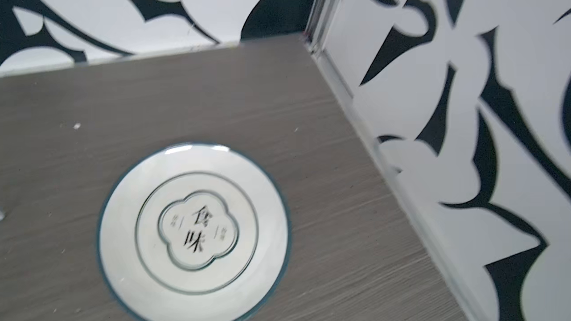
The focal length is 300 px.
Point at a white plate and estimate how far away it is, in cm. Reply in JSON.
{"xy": [195, 236], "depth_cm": 32.5}
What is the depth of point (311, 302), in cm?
34.0
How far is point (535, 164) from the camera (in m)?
0.316
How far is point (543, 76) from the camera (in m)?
0.296
